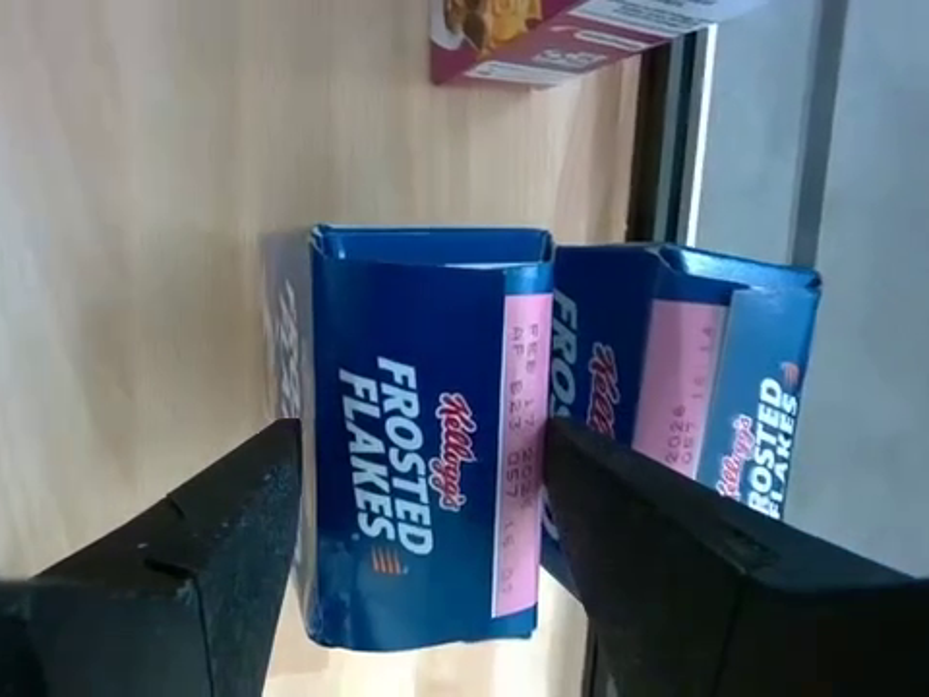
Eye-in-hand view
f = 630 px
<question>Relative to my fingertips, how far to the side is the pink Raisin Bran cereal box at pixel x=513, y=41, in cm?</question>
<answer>right: 2.5 centimeters</answer>
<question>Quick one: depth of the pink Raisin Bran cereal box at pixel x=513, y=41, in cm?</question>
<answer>16.4 centimeters</answer>
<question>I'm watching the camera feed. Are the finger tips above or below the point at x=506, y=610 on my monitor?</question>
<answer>above</answer>
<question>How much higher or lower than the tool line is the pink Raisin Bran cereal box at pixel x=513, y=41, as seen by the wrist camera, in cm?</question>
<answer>up: 7.2 centimeters</answer>
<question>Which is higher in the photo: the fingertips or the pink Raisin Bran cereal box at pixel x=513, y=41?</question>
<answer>the pink Raisin Bran cereal box at pixel x=513, y=41</answer>
